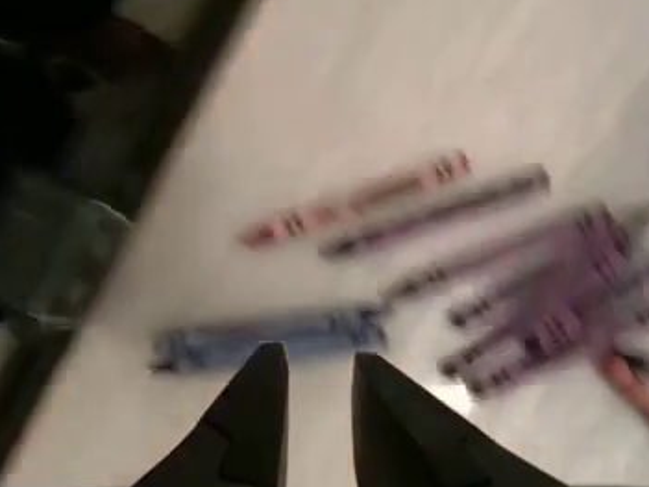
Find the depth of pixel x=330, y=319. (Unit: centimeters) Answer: Maybe 23.5 cm.
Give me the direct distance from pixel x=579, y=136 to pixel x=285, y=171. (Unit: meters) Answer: About 0.119 m apart.
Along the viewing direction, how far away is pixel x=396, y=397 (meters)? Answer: I'd say 0.084 m.
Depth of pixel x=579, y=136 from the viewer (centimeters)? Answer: Looks like 25.6 cm.
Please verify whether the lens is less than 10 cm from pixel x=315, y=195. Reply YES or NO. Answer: NO
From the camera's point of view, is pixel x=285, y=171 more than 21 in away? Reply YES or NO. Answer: NO
